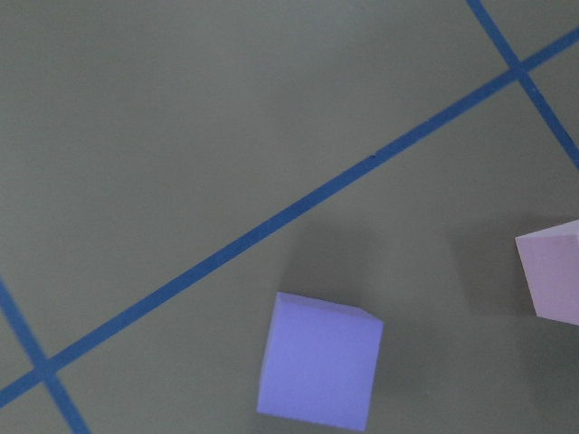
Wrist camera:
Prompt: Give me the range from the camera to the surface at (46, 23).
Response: ~30.2 cm.

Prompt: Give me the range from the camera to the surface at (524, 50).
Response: ~32.5 cm.

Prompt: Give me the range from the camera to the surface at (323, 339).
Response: ~23.4 cm.

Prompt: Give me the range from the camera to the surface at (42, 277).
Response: ~28.8 cm.

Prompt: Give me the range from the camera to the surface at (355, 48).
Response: ~31.6 cm.

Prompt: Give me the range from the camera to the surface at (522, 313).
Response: ~30.8 cm.

